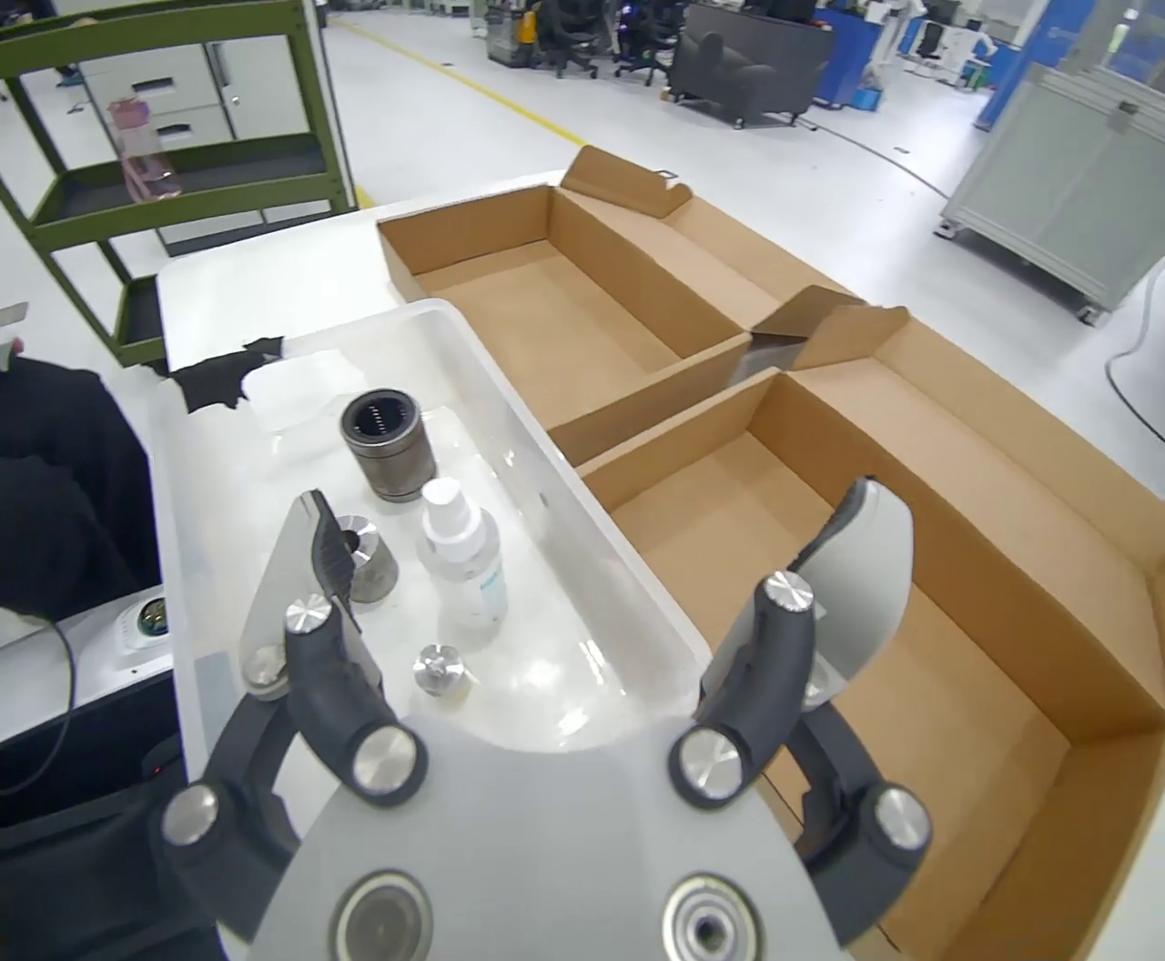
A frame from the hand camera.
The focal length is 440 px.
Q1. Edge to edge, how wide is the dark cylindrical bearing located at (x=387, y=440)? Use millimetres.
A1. 48 millimetres

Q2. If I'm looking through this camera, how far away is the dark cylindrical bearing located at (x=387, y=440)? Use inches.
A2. 10.7 inches

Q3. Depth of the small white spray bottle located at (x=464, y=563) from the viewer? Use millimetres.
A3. 203 millimetres

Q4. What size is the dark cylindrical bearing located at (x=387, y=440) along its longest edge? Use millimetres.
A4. 79 millimetres

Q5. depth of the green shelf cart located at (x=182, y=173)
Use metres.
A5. 1.038 metres

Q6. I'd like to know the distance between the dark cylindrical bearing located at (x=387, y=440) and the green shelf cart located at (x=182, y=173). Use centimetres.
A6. 137.6 centimetres

